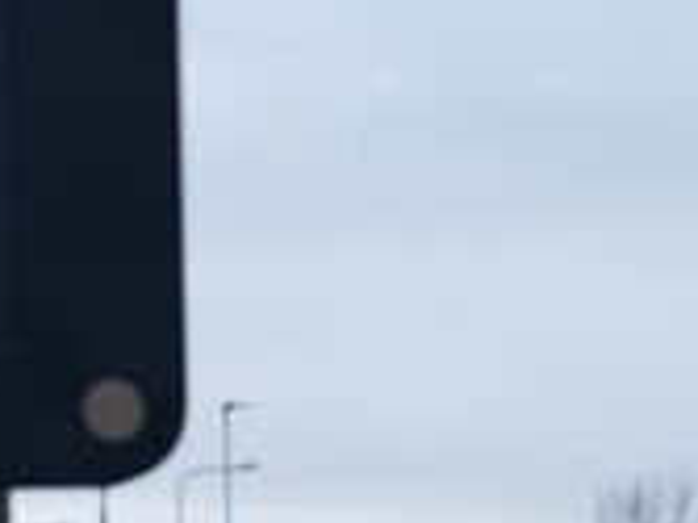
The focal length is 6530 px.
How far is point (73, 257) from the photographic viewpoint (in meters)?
8.50

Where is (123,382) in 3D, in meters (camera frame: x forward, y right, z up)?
(8.52, -0.29, -0.16)

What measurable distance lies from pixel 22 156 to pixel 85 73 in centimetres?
14

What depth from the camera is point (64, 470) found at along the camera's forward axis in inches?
337

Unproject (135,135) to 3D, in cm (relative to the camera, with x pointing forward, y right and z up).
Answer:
(848, -28, 16)

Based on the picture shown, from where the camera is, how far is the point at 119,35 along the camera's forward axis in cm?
846

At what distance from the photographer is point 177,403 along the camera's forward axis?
853cm

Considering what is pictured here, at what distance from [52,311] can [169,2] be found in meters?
0.43

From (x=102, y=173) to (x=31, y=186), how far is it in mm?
97

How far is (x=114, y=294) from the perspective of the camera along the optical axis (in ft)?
27.9

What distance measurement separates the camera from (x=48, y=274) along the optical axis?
8.51m

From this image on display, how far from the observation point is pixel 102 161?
8483mm

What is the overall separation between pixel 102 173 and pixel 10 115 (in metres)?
0.14

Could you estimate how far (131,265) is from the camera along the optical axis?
8.50m

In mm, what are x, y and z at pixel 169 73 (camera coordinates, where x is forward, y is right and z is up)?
(8495, -234, 244)

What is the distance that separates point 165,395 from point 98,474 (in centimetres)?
16

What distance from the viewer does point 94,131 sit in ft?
27.8
